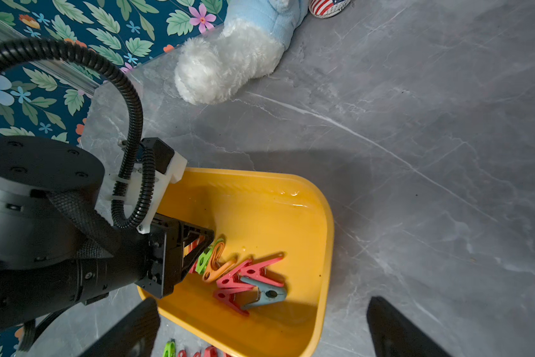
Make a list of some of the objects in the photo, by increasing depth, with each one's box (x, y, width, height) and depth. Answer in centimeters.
- gray clothespin: [240, 277, 47, 33], 24.8 cm
- red clothespin: [239, 252, 45, 35], 25.9 cm
- red clothespin: [213, 284, 41, 32], 26.5 cm
- red clothespin: [217, 259, 35, 30], 26.9 cm
- white plush toy: [175, 0, 134, 104], 27.9 cm

